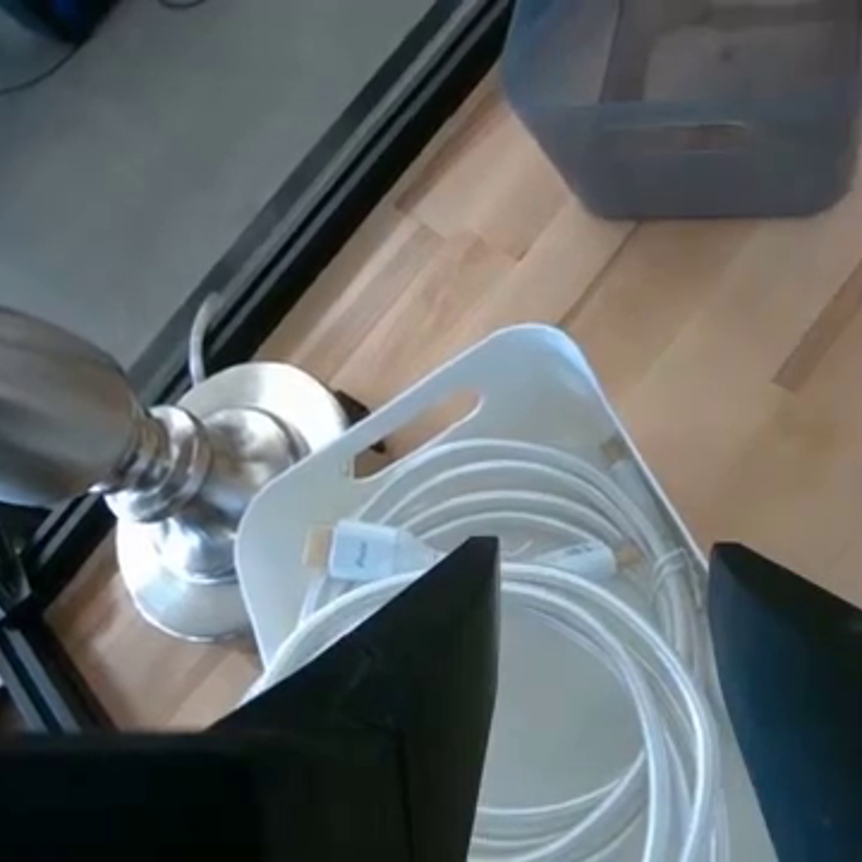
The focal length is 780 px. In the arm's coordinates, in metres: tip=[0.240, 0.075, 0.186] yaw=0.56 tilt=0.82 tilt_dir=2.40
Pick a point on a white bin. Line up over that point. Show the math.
White bin: at (551, 396)
Spot straight below the gripper: (694, 683)
Error right in the image ≈ -0.043 m
Error up in the image ≈ 0.105 m
Image right, in the arm's axes = (cos(yaw), sin(yaw)) = (cos(0.56), sin(0.56)) = (0.847, 0.531)
Image up, in the arm's axes = (-sin(yaw), cos(yaw)) = (-0.531, 0.847)
Move = error right × image right + error up × image up = -0.043 × (0.847, 0.531) + 0.105 × (-0.531, 0.847) = (-0.092, 0.066) m
New position = tip + move = (0.240, 0.075) + (-0.092, 0.066) = (0.148, 0.141) m
Distance to move = √((-0.092)² + 0.066²) = 0.113 m
Lined up before the move (within 0.02 m)? 0.113 ≥ 0.02, so no
